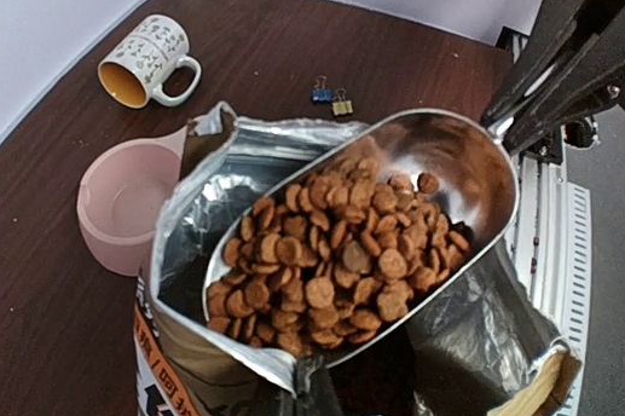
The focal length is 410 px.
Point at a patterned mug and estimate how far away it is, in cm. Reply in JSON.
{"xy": [144, 61], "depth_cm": 50.6}
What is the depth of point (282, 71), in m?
0.60
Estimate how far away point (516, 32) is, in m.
0.68
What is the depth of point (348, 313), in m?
0.10
